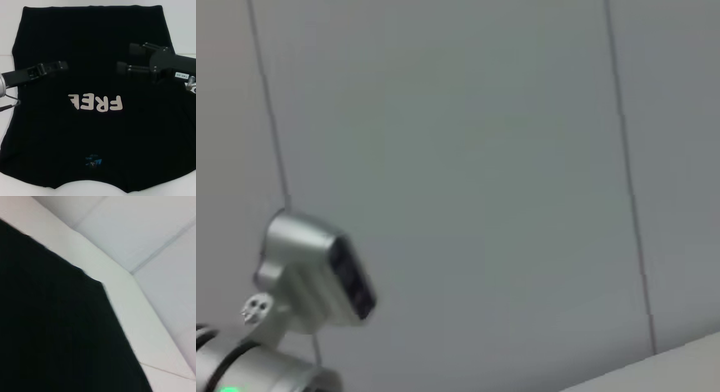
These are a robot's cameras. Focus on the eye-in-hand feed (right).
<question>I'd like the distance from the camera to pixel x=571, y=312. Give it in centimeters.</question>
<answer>Depth: 89.4 centimeters.</answer>
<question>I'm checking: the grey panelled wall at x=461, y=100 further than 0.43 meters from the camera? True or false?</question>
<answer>True.</answer>
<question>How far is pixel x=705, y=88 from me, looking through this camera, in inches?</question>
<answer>36.5 inches or so.</answer>
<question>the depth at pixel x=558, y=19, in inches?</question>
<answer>The camera is 33.5 inches from pixel x=558, y=19.</answer>
